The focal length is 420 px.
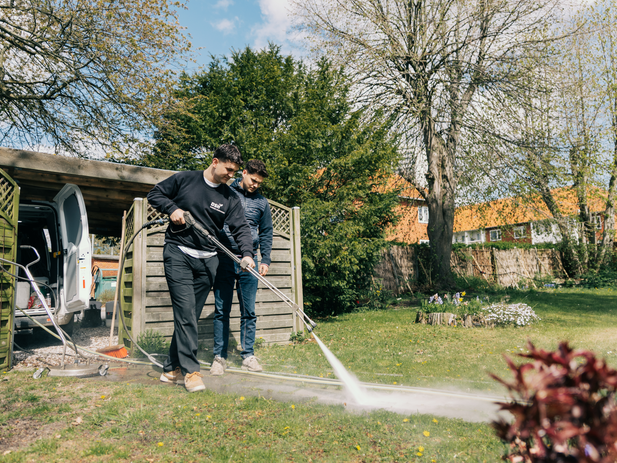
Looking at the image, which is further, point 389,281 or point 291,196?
point 389,281

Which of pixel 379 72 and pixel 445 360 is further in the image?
pixel 379 72

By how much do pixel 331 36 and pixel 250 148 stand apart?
438cm

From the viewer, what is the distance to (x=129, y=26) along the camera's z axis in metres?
9.84

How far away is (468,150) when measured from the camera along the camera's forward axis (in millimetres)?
11963

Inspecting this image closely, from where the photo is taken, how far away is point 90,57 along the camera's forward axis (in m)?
9.53

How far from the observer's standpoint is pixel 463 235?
37556mm

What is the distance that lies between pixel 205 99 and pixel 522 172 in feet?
31.7

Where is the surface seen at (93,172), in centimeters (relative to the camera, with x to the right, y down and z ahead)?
(-271, -74, 531)

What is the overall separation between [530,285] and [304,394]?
14.1 metres

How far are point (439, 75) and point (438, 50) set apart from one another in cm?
66

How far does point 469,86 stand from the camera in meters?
12.1

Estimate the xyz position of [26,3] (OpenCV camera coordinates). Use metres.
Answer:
(-5.98, -4.83, 8.93)

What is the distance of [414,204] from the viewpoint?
14.7 m

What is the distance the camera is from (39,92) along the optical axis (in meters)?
10.4

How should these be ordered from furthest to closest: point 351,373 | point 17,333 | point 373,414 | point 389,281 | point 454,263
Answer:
point 454,263 > point 389,281 > point 17,333 > point 351,373 > point 373,414

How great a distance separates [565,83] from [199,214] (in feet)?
39.0

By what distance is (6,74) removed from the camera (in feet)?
33.1

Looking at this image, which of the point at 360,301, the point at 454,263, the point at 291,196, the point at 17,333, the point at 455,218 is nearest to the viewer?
the point at 17,333

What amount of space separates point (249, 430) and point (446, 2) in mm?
12507

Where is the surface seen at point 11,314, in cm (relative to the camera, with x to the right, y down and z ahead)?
(-299, 84, 425)

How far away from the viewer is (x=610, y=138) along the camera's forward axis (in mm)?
15029

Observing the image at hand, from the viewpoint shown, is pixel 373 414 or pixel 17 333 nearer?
pixel 373 414
